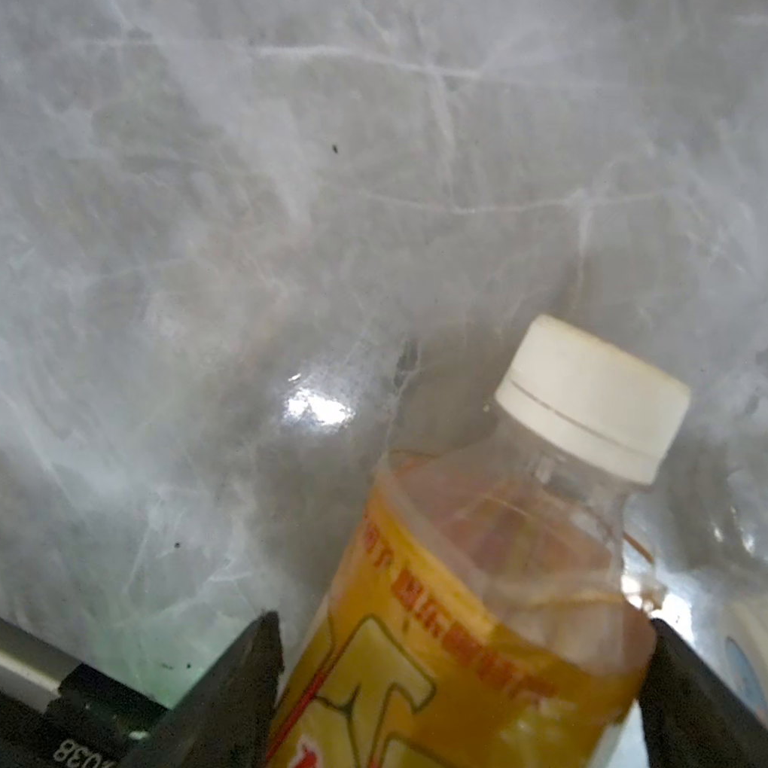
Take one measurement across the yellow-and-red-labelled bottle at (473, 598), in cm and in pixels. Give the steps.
Actual span ≈ 5.1 cm
Endpoints: (349, 546), (644, 671)
Apparent span = √((644 - 349)² + (671 - 546)²) = 320 px
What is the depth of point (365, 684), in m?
0.077
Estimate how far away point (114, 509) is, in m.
0.130
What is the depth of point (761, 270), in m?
0.112
